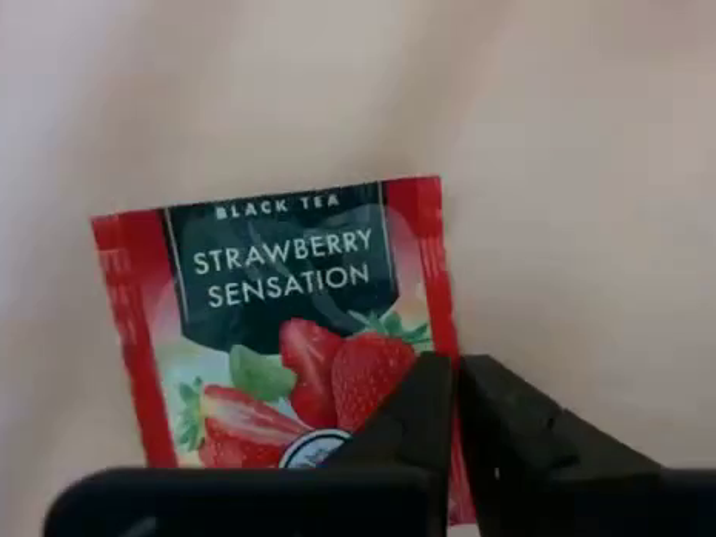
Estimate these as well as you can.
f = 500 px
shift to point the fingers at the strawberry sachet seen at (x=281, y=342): 3.4 cm left / 1.2 cm up.
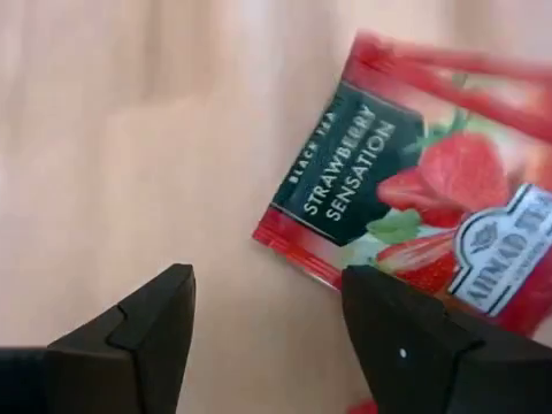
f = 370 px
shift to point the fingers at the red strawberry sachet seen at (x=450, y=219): 5.0 cm right / 1.7 cm up.
